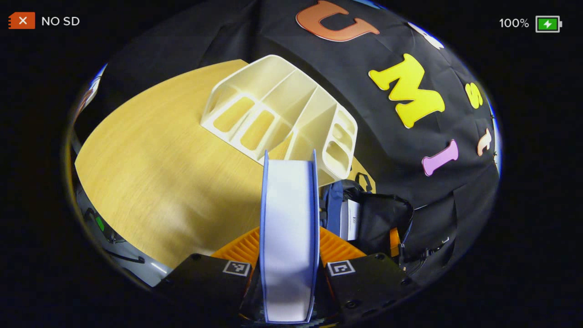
<question>Report the depth value at the bookshelf seen at 282,107. No need to be exact. Use a full sentence.</question>
<answer>The bookshelf seen at 282,107 is at a depth of 42 cm.</answer>
<question>Report the depth value at the point at 220,237. No need to be exact. Use a full sentence.</question>
<answer>The point at 220,237 sits 22 cm from the camera.</answer>
<question>Of the two, the book seen at 288,237 and the point at 242,112, which one is farther back? Use a full sentence.</question>
<answer>Comparing how far the book seen at 288,237 and the point at 242,112 are from the camera, the farther is the point at 242,112.</answer>
<question>Please compute the straight-line distance between the point at 326,265 and the point at 220,237. No need to be exact. Use a full sentence.</question>
<answer>In the real scene, the point at 326,265 and the point at 220,237 are separated by 24 cm, point to point.</answer>
